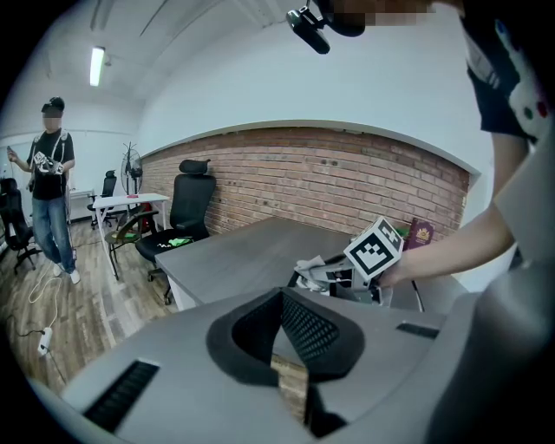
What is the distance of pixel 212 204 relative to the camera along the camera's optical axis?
1.302 m

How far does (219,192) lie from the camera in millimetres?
1236

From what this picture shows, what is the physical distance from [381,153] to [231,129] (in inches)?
45.51

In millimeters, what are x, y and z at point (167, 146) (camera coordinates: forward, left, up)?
(1459, 1640, 1121)

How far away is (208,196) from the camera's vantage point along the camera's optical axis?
110.7 cm

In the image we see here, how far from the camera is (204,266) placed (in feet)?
1.066

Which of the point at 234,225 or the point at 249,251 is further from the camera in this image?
the point at 234,225

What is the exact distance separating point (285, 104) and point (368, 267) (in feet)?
3.287

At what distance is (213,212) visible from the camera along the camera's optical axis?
131.6 cm

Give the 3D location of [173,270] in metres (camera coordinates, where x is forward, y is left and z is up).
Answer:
(0.277, 0.269, -0.126)

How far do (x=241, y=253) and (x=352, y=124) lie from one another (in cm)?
88.1

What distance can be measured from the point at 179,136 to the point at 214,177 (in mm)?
849

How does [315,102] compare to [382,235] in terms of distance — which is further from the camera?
[315,102]

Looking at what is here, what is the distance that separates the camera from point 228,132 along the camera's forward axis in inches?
40.42

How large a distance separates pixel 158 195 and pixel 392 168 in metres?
2.352

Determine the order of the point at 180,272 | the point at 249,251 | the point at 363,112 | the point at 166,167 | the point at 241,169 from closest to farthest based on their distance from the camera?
1. the point at 180,272
2. the point at 249,251
3. the point at 363,112
4. the point at 241,169
5. the point at 166,167

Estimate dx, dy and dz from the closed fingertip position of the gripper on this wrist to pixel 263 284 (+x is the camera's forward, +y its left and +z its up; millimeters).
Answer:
(193, 43, -100)

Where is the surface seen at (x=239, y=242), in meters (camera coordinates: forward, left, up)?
(0.508, 0.151, -0.082)

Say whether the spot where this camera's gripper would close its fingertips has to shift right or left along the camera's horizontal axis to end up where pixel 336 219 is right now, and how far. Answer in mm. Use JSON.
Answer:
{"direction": "right", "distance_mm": 390}

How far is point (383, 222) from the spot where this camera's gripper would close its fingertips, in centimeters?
19.8

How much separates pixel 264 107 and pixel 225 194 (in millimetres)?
815

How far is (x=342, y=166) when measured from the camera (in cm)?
77.0

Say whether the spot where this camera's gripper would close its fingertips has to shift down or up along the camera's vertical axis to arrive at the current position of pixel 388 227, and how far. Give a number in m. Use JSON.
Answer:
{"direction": "up", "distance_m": 0.043}

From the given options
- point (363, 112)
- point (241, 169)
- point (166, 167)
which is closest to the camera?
point (363, 112)

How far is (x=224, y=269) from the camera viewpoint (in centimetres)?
33.3

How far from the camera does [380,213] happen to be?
0.727 m

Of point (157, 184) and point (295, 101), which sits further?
point (157, 184)
